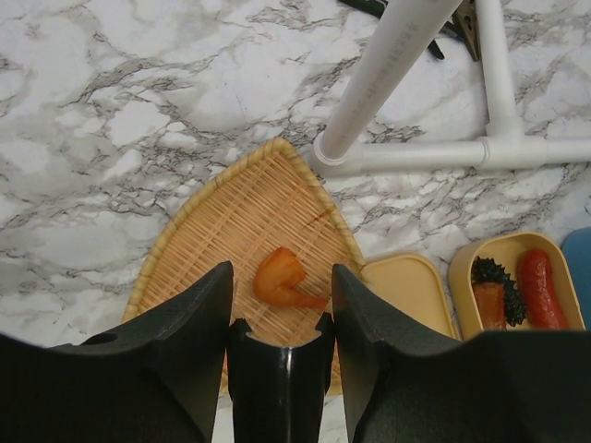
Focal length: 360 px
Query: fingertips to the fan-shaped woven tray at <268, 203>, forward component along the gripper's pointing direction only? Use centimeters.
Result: 15.2 cm in the pointing direction.
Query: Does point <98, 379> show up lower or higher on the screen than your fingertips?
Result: In the picture, point <98, 379> appears lower than the fingertips.
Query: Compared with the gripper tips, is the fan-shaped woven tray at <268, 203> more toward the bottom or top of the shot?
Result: The fan-shaped woven tray at <268, 203> is closer to the top edge than the gripper tips.
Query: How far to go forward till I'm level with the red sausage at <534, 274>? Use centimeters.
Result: Approximately 10.6 cm.
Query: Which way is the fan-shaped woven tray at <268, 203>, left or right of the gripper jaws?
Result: Left, no doubt.
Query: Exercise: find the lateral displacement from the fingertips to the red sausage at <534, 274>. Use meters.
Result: Probably 0.236 m to the right.
